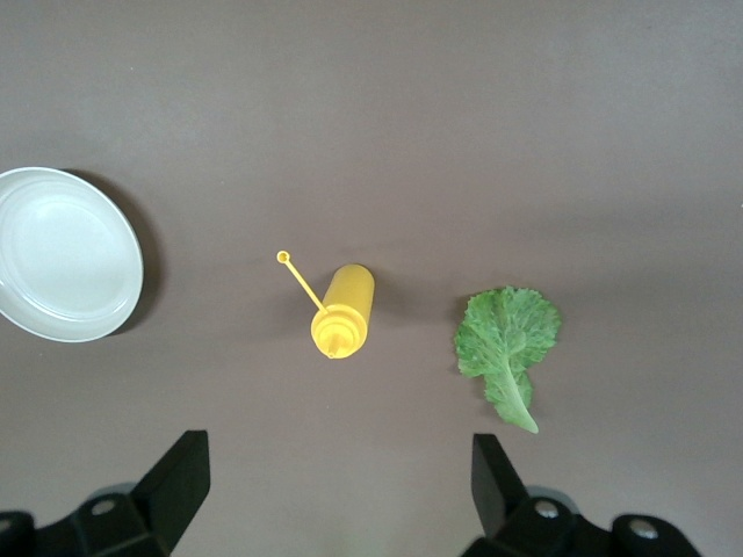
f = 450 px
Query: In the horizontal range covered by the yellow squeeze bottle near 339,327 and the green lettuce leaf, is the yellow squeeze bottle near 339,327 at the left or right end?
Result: left
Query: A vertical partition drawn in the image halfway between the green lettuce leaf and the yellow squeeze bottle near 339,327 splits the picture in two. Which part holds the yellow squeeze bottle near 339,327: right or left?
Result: left
